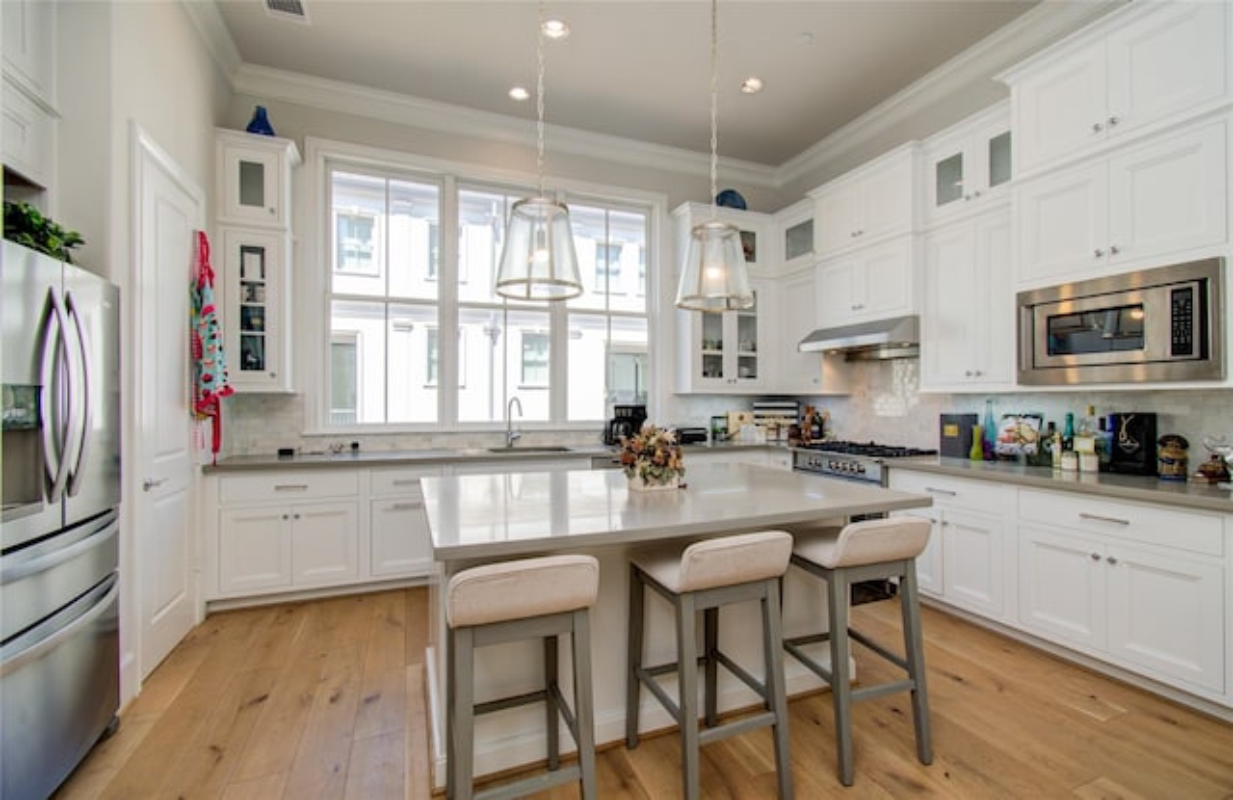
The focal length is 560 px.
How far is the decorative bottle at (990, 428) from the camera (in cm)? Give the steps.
Opposite edges: (990, 398), (990, 459)
Physical size ≈ 37.7 cm
Apparent size = 459 - 398 = 61 px
Depth = focal length · physical size / apparent size = 560 · 37.7 / 61 = 346.1 cm
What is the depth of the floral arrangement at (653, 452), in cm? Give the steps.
Opposite edges: (620, 455), (683, 455)
Physical size ≈ 25.3 cm
Apparent size = 683 - 620 = 63 px
Depth = focal length · physical size / apparent size = 560 · 25.3 / 63 = 224.9 cm
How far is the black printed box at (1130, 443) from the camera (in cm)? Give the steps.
Opposite edges: (1133, 412), (1133, 474)
Physical size ≈ 30.2 cm
Apparent size = 474 - 412 = 62 px
Depth = focal length · physical size / apparent size = 560 · 30.2 / 62 = 272.8 cm
